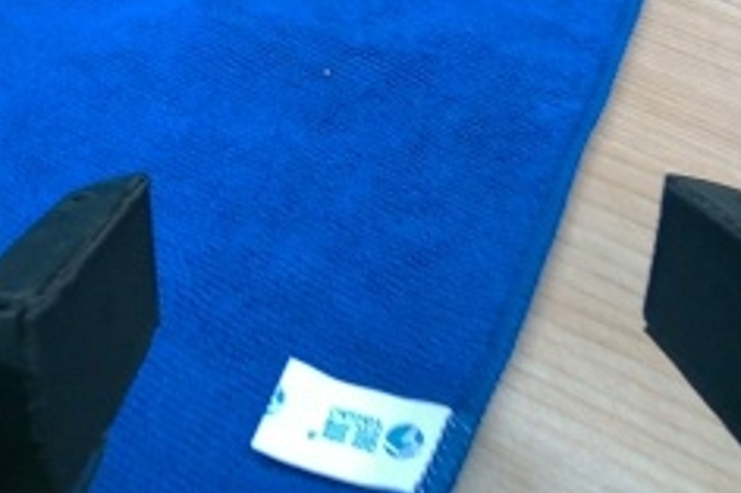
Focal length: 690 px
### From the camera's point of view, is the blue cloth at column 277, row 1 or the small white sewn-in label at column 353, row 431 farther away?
The blue cloth, it's more distant.

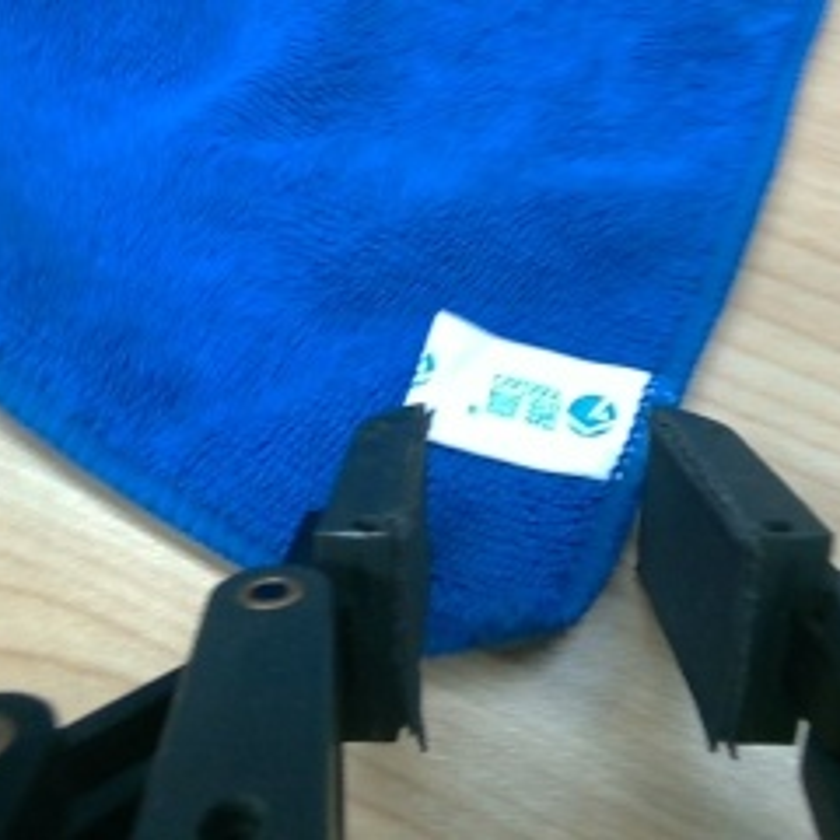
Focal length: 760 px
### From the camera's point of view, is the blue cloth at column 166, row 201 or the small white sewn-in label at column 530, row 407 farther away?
The blue cloth, it's more distant.

